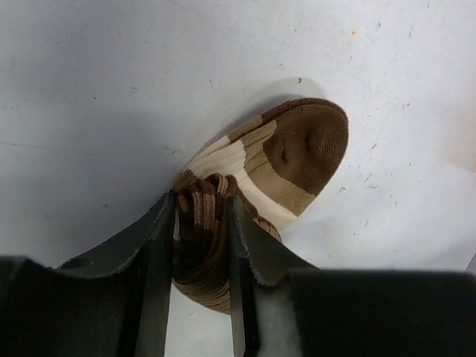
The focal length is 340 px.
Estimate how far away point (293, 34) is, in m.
0.156
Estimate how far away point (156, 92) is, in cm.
12.9
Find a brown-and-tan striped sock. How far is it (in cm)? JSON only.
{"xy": [275, 163], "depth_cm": 16.9}
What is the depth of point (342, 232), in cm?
26.6
